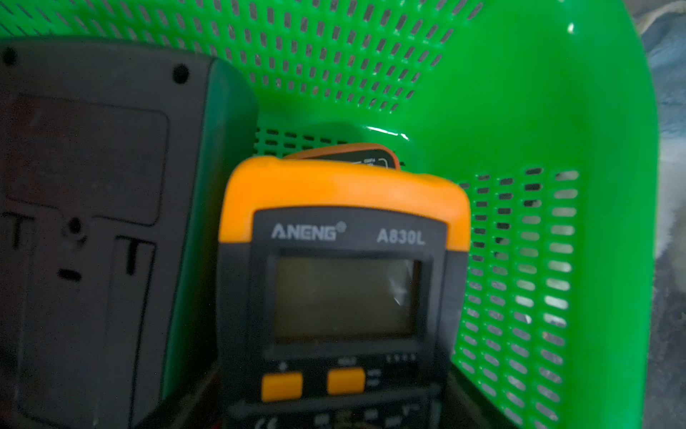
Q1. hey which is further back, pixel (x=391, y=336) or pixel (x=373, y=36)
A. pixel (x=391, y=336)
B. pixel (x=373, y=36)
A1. B

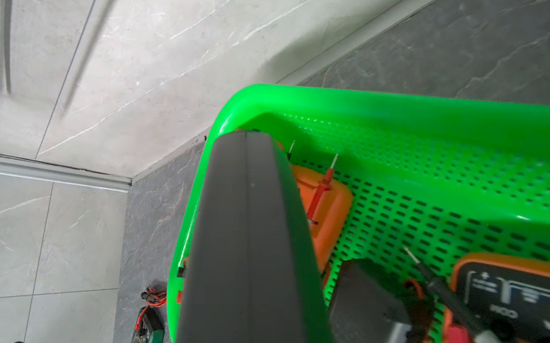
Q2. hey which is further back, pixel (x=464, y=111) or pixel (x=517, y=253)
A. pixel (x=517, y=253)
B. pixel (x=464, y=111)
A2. A

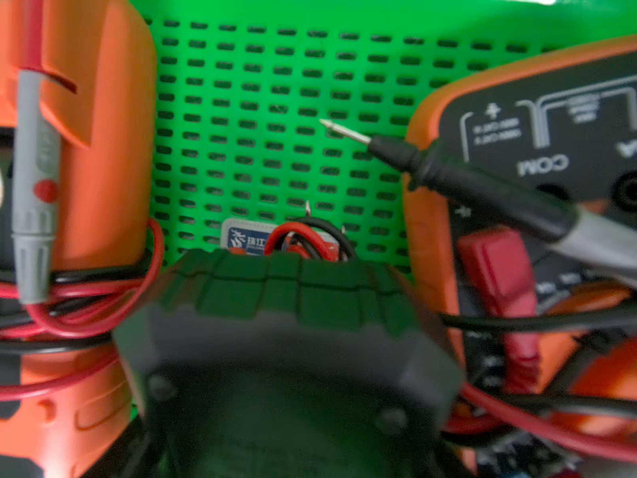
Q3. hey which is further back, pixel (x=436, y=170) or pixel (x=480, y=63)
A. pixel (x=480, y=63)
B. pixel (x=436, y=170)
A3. A

